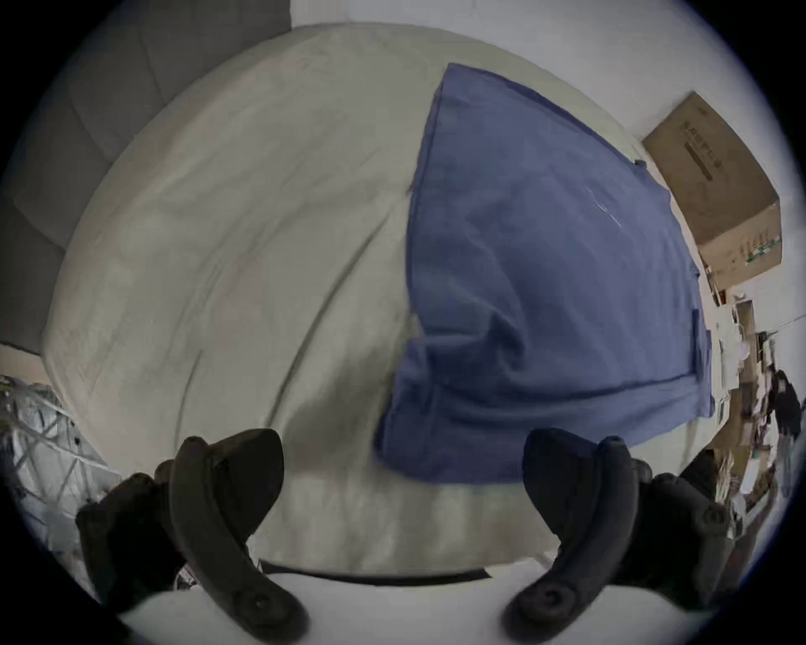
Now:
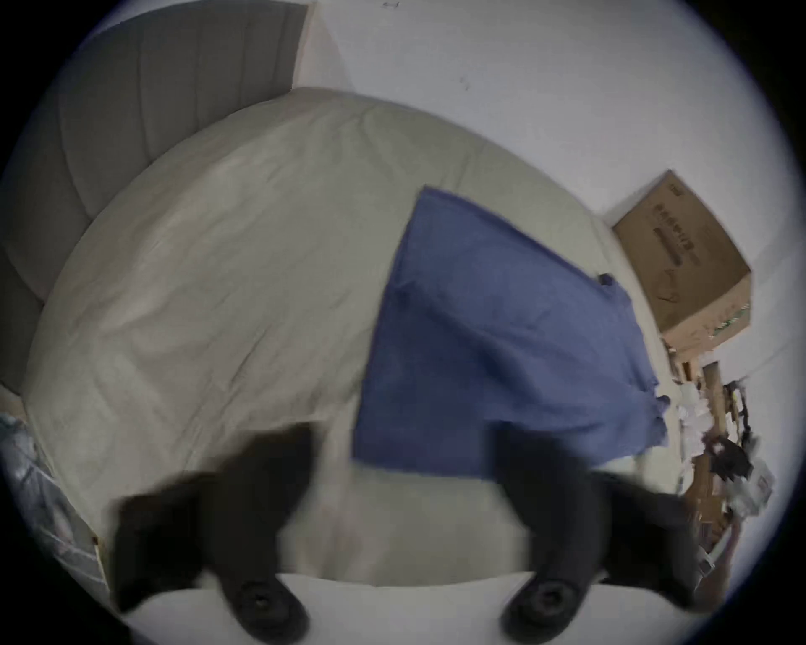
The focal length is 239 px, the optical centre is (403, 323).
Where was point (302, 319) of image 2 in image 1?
[354, 134]
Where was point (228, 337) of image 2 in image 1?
[277, 156]
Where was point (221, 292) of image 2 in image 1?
[268, 132]
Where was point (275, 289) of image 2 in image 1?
[323, 121]
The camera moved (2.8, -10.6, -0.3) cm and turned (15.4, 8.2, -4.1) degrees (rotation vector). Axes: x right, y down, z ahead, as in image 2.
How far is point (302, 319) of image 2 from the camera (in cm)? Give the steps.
Same point in image 1: (354, 134)
Lens distortion: too large to triangulate
Estimated depth ≈ 18.1 cm
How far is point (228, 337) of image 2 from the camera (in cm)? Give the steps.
Same point in image 1: (277, 156)
Lens distortion: too large to triangulate
Estimated depth ≈ 15.5 cm
